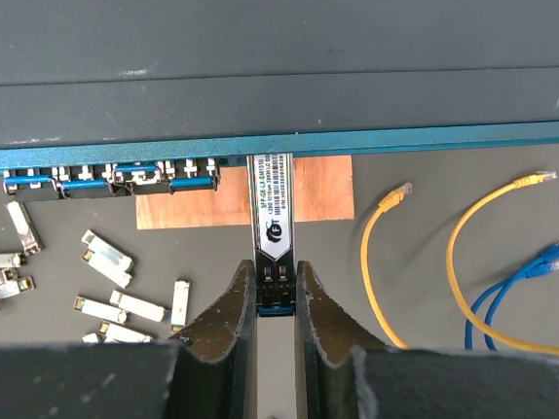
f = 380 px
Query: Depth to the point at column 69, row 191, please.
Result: 10.9 cm
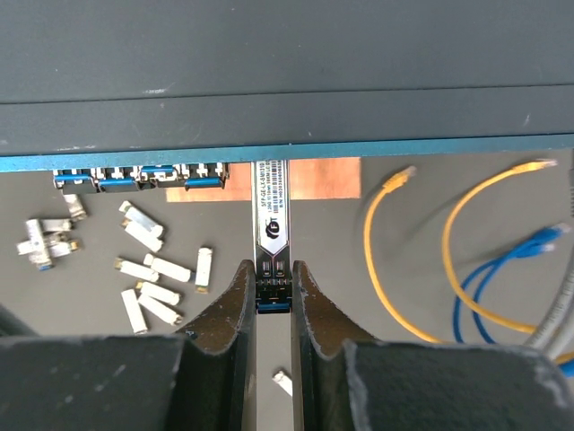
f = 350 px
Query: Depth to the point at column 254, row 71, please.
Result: 10.9 cm
